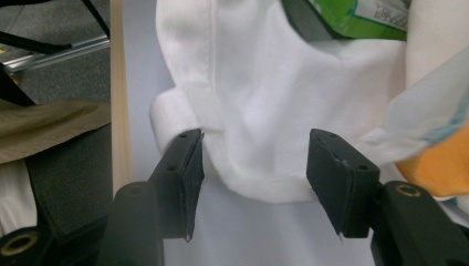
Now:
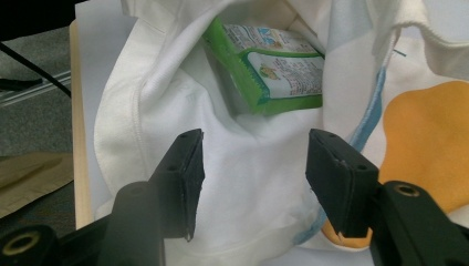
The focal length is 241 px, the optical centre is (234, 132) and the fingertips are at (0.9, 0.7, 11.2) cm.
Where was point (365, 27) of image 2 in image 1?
out of view
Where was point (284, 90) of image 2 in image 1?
[370, 8]
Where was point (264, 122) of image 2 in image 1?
[340, 46]
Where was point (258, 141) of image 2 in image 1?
[337, 61]
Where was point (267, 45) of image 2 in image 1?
out of view
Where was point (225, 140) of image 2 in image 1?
[302, 51]
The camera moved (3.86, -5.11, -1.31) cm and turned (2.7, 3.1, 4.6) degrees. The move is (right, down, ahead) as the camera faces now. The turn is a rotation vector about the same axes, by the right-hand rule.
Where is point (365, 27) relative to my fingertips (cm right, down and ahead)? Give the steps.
In image 1: out of view, so can't triangulate
Depth by eye ≈ 15.9 cm
Right of the camera ≈ 8.8 cm
Down from the camera ≈ -7.0 cm
From the fingertips = (right, down, depth) - fingertips = (8.8, -7.0, 15.9) - (0.9, 0.7, 11.2) = (7.9, -7.7, 4.7) cm
Would closing now pinch that exact spot? no
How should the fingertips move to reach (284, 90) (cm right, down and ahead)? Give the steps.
In image 1: (370, 8)
Lens distortion: small
Corrected for the turn = (370, 8) rotated by (-2.7, -3.1, -4.6) degrees = (341, 16)
Parallax in y = 16 - 90 = -74 px
Pixels from centre = 16 - 132 = -116 px
Depth = (focal length · move down - pixels from centre · move ahead) / parallax = (241 · (-5.11) - (-116) · (-1.31)) / (-74) = (-1231.51 - 151.96) / (-74) = -1383.47 / (-74) = 18.7 cm
Right of the camera = (x - centre x) · depth / focal length = (284 - 234) · 18.7 / 241 = 3.9 cm
Down from the camera = (y - centre y) · depth / focal length = (90 - 132) · 18.7 / 241 = -3.3 cm
From the fingertips = (right, down, depth) - fingertips = (3.9, -3.3, 18.7) - (0.9, 0.7, 11.2) = (3.0, -4.0, 7.5) cm
Would closing now pinch that exact spot? no
